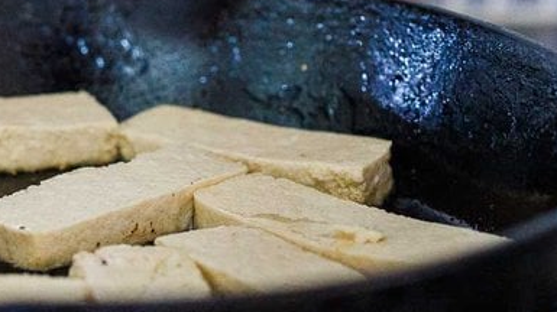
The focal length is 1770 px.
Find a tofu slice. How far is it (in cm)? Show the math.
Pixel: (333, 224)
Endpoints: (194, 198), (501, 241)
Size in pixels = √((501 - 194)² + (241 - 198)²) = 310 px
Physical size ≈ 7.9 cm
Depth = focal length · physical size / size in pixels = 1770 · 7.9 / 310 = 45.1 cm
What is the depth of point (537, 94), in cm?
44.3
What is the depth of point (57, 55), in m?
0.55
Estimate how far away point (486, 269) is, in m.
0.32
